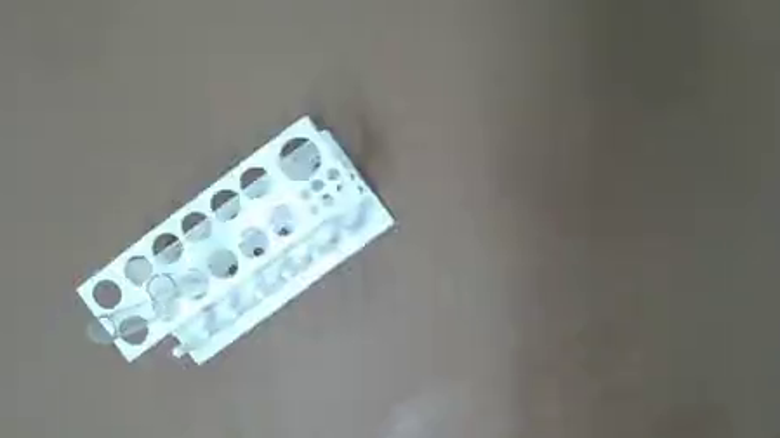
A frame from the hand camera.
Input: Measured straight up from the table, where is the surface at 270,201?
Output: 9.4cm.
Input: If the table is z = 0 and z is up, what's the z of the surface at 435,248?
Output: 0.0cm.
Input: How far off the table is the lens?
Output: 58.5cm.
